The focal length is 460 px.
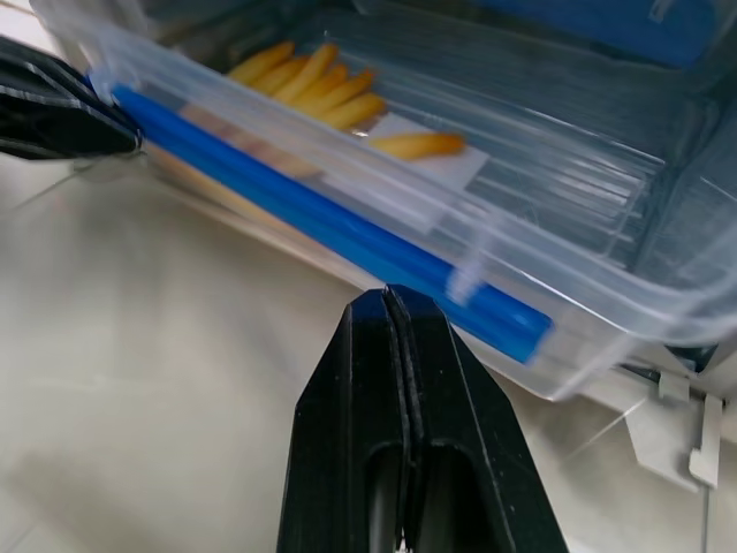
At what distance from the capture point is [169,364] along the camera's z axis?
0.599ft

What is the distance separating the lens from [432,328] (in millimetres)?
74

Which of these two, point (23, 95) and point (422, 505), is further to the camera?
point (23, 95)

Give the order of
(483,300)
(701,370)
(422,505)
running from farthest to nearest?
(701,370) → (483,300) → (422,505)

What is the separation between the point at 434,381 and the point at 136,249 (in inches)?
7.98

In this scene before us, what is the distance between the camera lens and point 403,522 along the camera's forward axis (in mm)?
61

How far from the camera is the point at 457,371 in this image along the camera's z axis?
6.7 centimetres

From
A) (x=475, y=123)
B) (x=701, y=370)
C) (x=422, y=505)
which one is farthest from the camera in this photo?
(x=475, y=123)

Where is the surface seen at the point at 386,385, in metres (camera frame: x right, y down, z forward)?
(0.004, 0.015, 0.064)

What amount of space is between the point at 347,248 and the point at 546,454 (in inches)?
4.03

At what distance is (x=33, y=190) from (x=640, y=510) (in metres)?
0.319

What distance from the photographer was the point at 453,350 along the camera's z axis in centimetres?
7.0

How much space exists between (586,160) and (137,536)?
0.222 metres

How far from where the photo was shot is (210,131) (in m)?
0.150

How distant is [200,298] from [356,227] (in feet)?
0.370

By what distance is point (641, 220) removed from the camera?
7.38 inches

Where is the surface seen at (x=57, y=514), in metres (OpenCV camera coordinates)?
(-0.096, 0.076, 0.144)

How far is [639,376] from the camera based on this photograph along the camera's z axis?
14.9 centimetres

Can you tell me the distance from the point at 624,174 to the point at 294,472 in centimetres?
19.8

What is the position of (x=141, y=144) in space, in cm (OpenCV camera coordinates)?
(-7.5, -4.5, 15.6)

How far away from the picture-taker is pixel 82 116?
0.467 feet

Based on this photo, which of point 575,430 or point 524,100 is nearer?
point 575,430

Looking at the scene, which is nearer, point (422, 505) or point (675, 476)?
point (422, 505)
